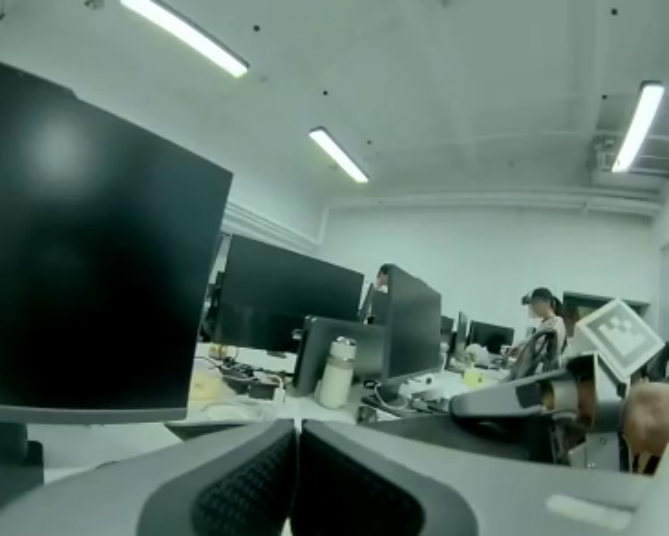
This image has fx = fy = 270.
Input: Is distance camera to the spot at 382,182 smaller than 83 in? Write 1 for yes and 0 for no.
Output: 0
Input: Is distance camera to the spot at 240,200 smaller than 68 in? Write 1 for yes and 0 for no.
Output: 0
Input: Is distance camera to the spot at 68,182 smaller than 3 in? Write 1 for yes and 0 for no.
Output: 0
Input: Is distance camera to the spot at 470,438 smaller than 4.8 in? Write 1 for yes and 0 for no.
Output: 0
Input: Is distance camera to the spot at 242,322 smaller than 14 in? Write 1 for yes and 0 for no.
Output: 0
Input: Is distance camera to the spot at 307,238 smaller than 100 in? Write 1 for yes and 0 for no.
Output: 0
